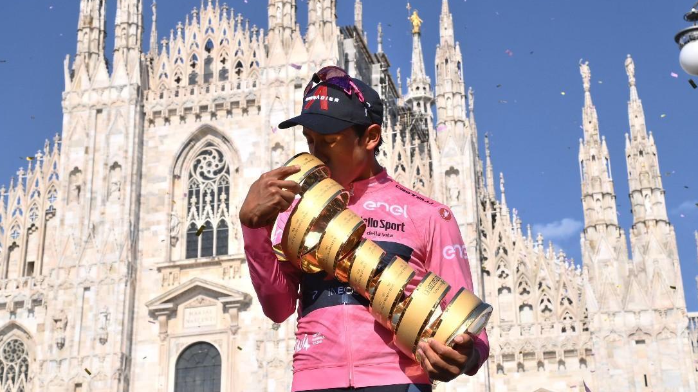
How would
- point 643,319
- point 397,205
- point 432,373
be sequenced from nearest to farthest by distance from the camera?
point 432,373
point 397,205
point 643,319

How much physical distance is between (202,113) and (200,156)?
40.6 inches

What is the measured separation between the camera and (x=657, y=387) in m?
18.6

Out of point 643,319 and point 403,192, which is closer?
point 403,192

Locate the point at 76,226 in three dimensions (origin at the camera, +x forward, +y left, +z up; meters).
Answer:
(21.06, 6.13, -0.69)

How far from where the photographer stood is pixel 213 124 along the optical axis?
2214 centimetres

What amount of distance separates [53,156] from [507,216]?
11125 millimetres

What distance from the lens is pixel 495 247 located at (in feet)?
68.9

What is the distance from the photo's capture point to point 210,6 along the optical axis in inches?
947

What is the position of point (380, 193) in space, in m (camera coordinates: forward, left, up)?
(3.17, -0.11, 0.01)

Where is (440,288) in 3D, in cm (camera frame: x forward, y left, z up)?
(265, -26, -26)

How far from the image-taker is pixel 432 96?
3482 cm

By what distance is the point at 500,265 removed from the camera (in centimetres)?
2093

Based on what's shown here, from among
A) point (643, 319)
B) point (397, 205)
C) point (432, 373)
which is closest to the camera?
point (432, 373)

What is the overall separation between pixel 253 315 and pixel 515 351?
566cm

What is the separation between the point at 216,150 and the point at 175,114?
1.35 meters

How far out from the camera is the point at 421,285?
264 cm

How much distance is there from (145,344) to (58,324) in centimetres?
190

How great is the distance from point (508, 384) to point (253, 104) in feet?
28.2

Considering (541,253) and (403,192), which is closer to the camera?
(403,192)

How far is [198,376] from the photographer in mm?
20162

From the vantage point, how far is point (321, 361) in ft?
9.42

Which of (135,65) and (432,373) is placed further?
(135,65)
